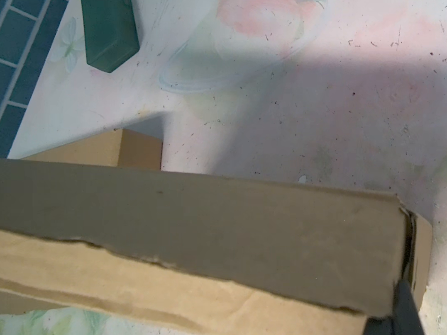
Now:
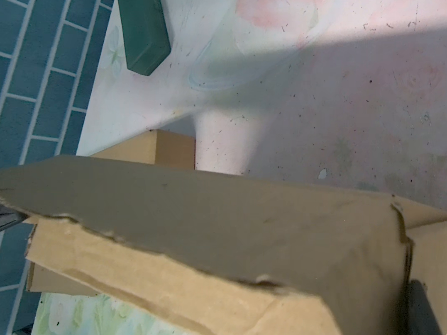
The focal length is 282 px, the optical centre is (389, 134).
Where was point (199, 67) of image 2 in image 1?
[172, 68]
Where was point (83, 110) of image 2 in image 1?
[22, 105]
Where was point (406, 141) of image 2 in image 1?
[386, 150]
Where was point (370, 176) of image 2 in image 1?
[350, 183]
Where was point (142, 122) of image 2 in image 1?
[99, 121]
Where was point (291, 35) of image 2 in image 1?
[275, 44]
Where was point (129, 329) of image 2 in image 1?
out of view
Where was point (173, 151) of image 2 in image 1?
[138, 152]
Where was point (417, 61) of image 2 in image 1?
[398, 78]
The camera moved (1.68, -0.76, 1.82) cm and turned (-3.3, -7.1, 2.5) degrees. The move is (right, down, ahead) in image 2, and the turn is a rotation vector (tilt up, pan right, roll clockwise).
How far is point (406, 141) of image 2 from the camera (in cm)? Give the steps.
Match in image 1: (386, 150)
Lens distortion: small
With the camera's turn undone = (386, 150) rotated by (3.3, 7.1, -2.5) degrees = (421, 133)
Shift in x = 421 - 406 = 15 px
Pixels from centre = 421 - 389 = 32 px
Depth = (focal length * move right - pixels from centre * move ahead) / shift = (282 * 1.68 - 32 * 1.82) / 15 = (473.76 - 58.24) / 15 = 415.52 / 15 = 27.7 cm
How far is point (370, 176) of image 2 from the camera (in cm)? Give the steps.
Match in image 1: (350, 183)
Lens distortion: small
With the camera's turn undone = (350, 183) rotated by (3.3, 7.1, -2.5) degrees = (387, 167)
Shift in x = 387 - 370 = 17 px
Pixels from centre = 387 - 389 = -2 px
Depth = (focal length * move right - pixels from centre * move ahead) / shift = (282 * 1.68 - (-2) * 1.82) / 17 = (473.76 - (-3.64)) / 17 = 477.4 / 17 = 28.1 cm
